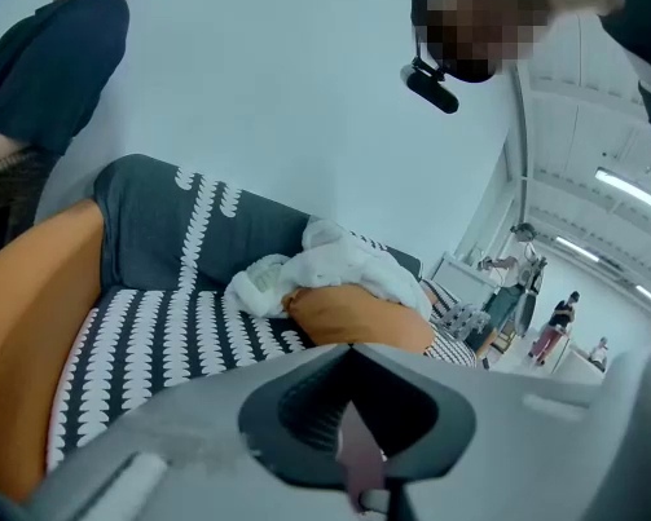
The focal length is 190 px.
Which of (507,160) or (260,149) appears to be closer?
(260,149)

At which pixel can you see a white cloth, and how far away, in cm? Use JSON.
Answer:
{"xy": [324, 265], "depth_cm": 54.6}

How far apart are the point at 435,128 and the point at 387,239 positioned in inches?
25.66

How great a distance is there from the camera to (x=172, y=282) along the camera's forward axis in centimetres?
45.4

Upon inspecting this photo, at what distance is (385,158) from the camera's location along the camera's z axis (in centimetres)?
74.1

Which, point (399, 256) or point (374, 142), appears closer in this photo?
point (374, 142)

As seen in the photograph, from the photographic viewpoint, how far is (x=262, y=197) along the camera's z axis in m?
0.569

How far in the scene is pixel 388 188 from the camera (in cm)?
83.3

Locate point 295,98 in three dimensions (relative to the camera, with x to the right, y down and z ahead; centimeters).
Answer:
(-9.7, -47.6, 47.5)

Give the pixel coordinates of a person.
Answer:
(27,75)

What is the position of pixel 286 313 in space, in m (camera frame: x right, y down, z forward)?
(-0.108, 0.147, 0.538)

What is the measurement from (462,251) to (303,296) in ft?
6.257

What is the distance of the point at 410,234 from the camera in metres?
1.105

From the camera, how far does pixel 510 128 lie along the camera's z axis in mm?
1452

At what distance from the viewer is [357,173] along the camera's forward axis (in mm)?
715

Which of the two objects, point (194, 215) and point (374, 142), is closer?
point (194, 215)

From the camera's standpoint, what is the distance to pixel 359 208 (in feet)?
2.639

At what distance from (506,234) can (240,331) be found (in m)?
4.904

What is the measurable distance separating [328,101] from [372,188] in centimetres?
38.7
